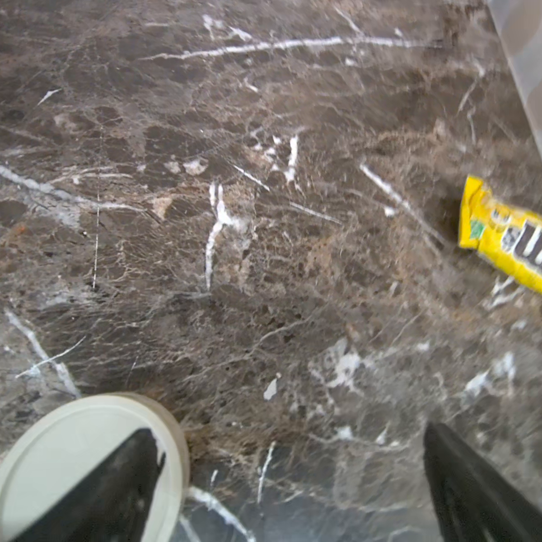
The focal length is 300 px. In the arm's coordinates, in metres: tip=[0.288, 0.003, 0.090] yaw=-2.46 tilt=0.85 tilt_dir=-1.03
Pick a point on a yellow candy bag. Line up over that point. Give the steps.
Yellow candy bag: pixel (530, 248)
Where the gripper would land: (269, 423)
Error right in the picture ≈ 0.176 m
Error up in the picture ≈ 0.104 m
Picture right, in the arm's axes = (cos(yaw), sin(yaw)) = (cos(-2.46), sin(-2.46)) = (-0.777, -0.630)
Picture up, in the arm's axes = (-sin(yaw), cos(yaw)) = (0.630, -0.777)
Move = error right * picture right + error up * picture up = 0.176 * (-0.777, -0.630) + 0.104 * (0.630, -0.777) = (-0.071, -0.192) m
Target = tip + move = (0.288, 0.003) + (-0.071, -0.192) = (0.217, -0.189) m
Length of the move = sqrt((-0.071)^2 + (-0.192)^2) = 0.205 m
Lined up already (within 0.02 m)? 0.205 >= 0.02, so no
